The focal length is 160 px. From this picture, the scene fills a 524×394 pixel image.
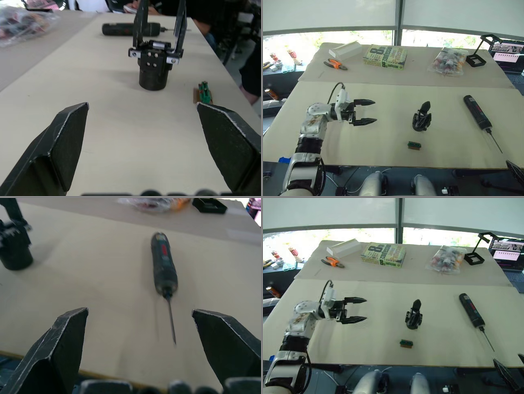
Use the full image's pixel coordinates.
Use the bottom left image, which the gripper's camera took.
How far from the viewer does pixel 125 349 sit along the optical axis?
19.7cm

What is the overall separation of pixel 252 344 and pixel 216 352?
0.020m

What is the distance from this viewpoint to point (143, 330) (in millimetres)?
217

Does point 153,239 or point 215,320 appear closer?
point 215,320

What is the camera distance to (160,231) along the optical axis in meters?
0.409

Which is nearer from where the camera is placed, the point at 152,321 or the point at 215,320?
the point at 215,320

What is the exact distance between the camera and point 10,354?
0.181m

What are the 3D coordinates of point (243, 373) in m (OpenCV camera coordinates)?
(0.043, 0.031, 0.062)

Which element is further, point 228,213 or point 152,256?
point 228,213

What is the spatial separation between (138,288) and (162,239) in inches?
4.93

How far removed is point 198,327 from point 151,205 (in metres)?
0.488

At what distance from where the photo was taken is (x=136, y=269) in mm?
301

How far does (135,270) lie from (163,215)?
28.0 cm

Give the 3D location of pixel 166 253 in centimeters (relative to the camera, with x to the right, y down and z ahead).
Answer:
(6.2, -7.5, 29.3)

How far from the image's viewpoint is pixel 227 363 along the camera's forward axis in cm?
7.0

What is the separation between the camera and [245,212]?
58.5 centimetres

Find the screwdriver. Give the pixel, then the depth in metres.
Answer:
[164,267], 0.266 metres

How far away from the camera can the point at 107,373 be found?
0.177 meters
